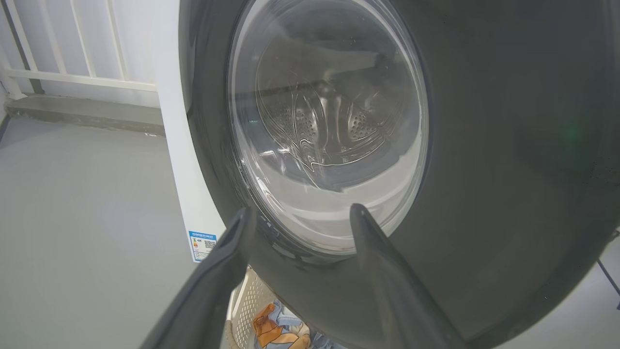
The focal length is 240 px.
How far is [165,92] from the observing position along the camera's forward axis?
407mm

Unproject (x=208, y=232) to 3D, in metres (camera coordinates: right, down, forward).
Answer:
(-0.234, 0.150, 0.560)

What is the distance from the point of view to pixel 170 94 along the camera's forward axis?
0.41 metres

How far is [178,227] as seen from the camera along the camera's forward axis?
73.5 centimetres

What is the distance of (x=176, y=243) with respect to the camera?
2.246ft

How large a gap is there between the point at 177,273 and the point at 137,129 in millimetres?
929

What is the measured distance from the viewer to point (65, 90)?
1.26 metres

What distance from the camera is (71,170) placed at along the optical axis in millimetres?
916

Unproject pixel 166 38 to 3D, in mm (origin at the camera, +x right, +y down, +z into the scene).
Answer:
(-216, -197, 360)

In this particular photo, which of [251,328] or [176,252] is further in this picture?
[176,252]

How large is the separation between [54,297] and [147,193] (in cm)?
39.8

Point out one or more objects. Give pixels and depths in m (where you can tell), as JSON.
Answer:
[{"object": "door", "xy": [484, 146]}, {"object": "white railing", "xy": [73, 79], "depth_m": 1.175}]

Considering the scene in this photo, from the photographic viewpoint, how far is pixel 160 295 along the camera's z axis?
55.0 centimetres

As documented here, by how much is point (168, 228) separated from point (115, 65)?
3.014ft

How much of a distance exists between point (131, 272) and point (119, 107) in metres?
1.07

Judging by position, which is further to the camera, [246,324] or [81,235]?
[81,235]

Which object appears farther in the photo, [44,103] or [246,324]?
[44,103]

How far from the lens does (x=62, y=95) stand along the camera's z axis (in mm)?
1280
